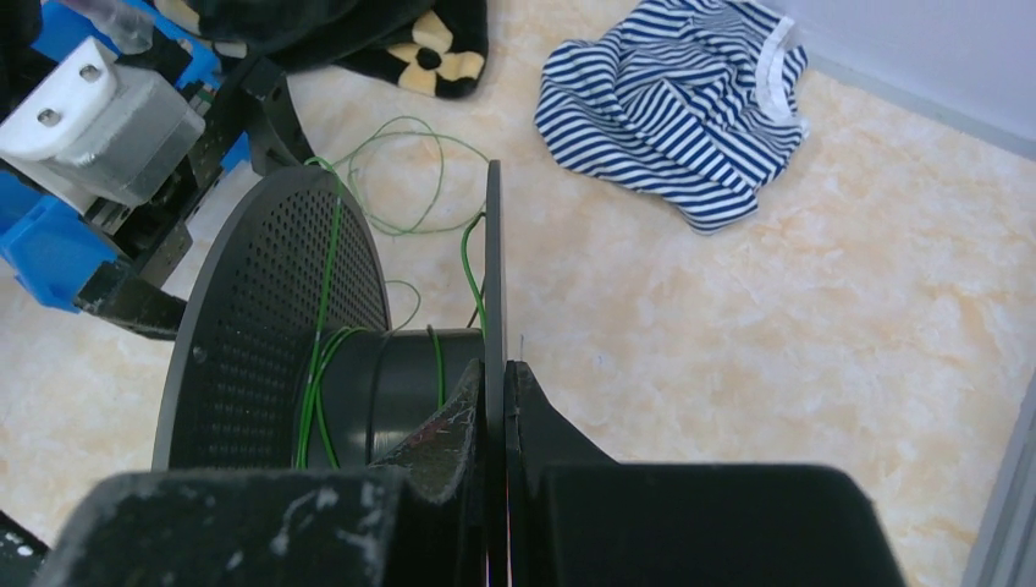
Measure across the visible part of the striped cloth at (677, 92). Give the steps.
Physical span: about 22.1 cm
Edge pixels: (569, 41), (795, 149)
Span in the image = sqrt((795 - 569)^2 + (149 - 41)^2) = 250 px
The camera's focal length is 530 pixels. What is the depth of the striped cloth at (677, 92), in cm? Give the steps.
Depth = focal length * physical span / span in the image = 530 * 22.1 / 250 = 46.9 cm
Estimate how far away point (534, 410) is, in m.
0.103
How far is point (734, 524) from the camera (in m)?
0.031
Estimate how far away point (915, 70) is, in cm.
49.1
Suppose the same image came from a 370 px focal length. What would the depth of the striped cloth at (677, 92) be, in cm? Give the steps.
Depth = focal length * physical span / span in the image = 370 * 22.1 / 250 = 32.7 cm
